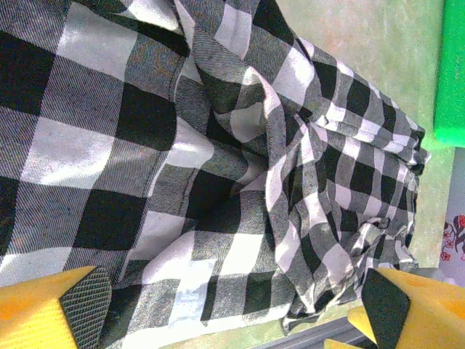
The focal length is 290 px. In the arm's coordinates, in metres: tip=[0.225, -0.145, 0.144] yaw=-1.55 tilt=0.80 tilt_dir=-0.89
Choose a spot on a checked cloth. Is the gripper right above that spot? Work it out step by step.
Checked cloth: pixel (218, 145)
Where the gripper would land: (119, 209)
Offset right in the image: about 0.075 m
Offset up in the image: about 0.045 m
Image right, in the arm's axes = (cos(yaw), sin(yaw)) = (cos(-1.55), sin(-1.55)) = (0.021, -1.000)
Image up, in the arm's axes = (-sin(yaw), cos(yaw)) = (1.000, 0.021)
Move = offset right * image right + offset up * image up = 0.075 * (0.021, -1.000) + 0.045 * (1.000, 0.021) = (0.047, -0.074) m
Goal = tip + move = (0.225, -0.145) + (0.047, -0.074) = (0.272, -0.219) m
Distance to move = sqrt(0.047^2 + (-0.074)^2) = 0.088 m
Lined up (within 0.02 m)? 0.088 >= 0.02, so no
